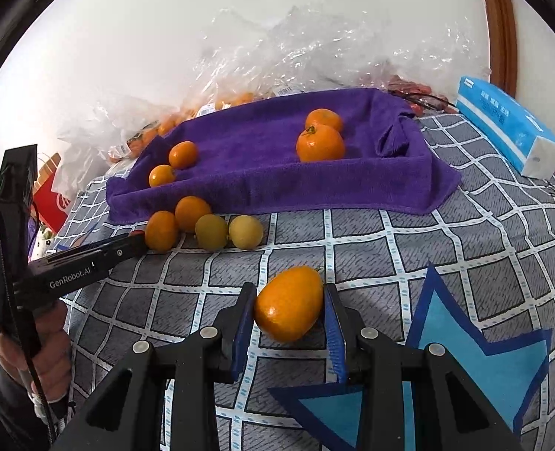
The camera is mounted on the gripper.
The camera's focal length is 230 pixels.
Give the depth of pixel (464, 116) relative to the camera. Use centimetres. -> 20.9 cm
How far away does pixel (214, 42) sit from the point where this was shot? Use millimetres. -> 308 mm
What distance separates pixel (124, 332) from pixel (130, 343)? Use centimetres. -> 1.4 cm
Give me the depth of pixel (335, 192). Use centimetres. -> 16.2 cm
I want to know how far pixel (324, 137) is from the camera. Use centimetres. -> 17.7 cm
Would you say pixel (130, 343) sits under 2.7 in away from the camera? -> no
